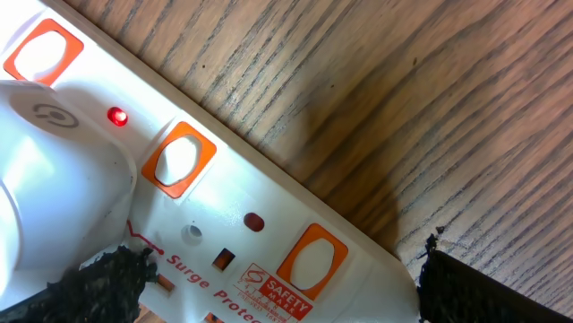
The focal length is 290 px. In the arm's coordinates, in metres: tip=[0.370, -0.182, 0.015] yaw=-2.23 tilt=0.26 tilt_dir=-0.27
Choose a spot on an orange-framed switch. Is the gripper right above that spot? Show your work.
Orange-framed switch: at (317, 237)
Going straight down, the gripper lands at: (283, 267)
Gap right in the picture ≈ 0.010 m
Gap up in the picture ≈ 0.009 m
Picture right, in the arm's axes = (cos(yaw), sin(yaw)) = (cos(-2.23), sin(-2.23)) = (-0.612, -0.790)
Picture up, in the arm's axes = (-sin(yaw), cos(yaw)) = (0.790, -0.612)
Move = gap right * picture right + gap up * picture up = 0.010 * (-0.612, -0.790) + 0.009 * (0.790, -0.612) = (0.001, -0.013) m
Goal = tip + move = (0.370, -0.182) + (0.001, -0.013) = (0.371, -0.195) m
Distance to move = sqrt(0.001^2 + (-0.013)^2) = 0.013 m
Lined up (within 0.02 m)? 0.013 < 0.02, so yes
